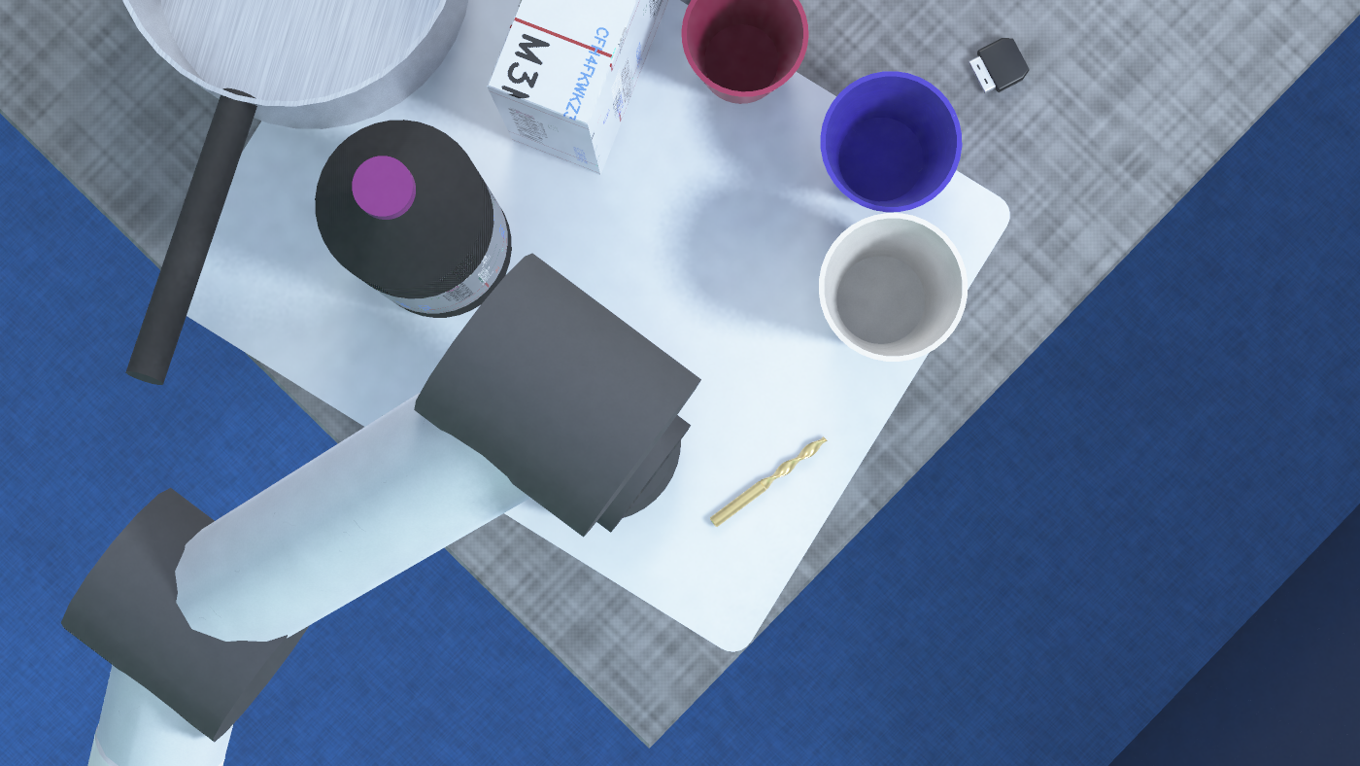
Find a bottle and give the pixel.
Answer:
(413, 219)

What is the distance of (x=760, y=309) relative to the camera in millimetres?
1642

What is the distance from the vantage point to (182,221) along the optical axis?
1.517 meters

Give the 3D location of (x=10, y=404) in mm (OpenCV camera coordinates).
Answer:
(-576, 19, 2327)

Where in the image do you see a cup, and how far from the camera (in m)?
(891, 141), 1.642 m

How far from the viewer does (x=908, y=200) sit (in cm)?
158.9

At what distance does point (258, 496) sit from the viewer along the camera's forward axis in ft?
3.619

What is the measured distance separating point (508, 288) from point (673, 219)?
65.5 cm

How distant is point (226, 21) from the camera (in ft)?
5.400

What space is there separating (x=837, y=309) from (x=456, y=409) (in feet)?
2.181

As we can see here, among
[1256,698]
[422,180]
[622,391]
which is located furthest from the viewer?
[1256,698]

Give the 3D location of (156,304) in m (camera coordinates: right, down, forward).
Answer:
(-0.291, -0.043, 1.505)

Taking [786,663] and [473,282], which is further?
[786,663]

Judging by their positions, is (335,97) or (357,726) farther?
(357,726)

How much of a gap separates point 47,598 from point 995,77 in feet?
3.499

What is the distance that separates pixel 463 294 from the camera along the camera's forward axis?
5.052 ft

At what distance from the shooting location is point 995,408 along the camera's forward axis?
2325 millimetres

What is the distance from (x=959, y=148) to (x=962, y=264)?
0.232ft

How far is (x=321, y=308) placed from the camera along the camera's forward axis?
1.642 m
